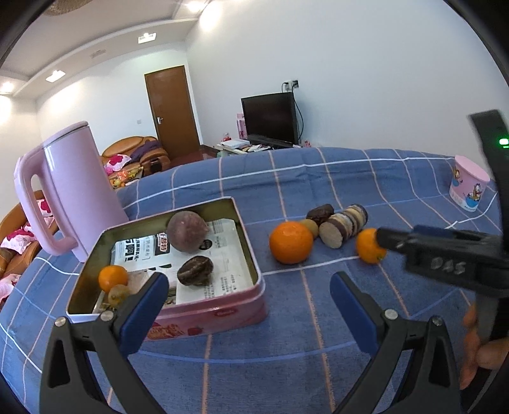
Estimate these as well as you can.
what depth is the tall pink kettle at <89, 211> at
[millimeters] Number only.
229
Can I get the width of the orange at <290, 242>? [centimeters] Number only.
4.5
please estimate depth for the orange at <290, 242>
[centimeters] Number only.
18.7
